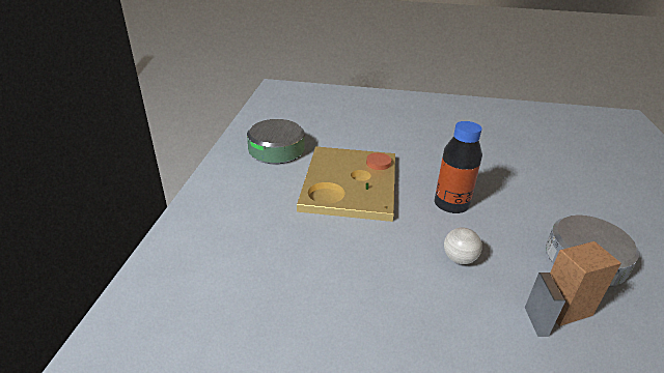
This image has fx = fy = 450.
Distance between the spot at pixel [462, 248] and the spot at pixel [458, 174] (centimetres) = 10.5
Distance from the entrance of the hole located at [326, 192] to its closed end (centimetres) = 1.0
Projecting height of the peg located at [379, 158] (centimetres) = 0.8
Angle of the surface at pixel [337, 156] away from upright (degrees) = 90
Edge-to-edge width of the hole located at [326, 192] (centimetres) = 4.8
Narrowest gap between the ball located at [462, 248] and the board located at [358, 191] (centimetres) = 7.3
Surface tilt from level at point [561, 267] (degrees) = 90
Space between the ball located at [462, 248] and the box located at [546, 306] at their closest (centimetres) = 6.4
